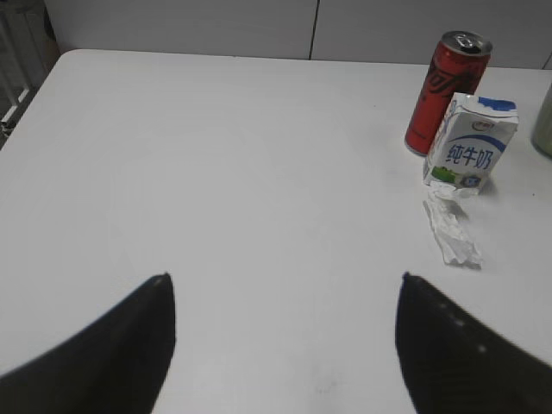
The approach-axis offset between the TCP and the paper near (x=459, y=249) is 27.9 cm.
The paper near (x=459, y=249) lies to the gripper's right.
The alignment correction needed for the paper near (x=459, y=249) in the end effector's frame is 17.9 cm to the right and 13.4 cm down.
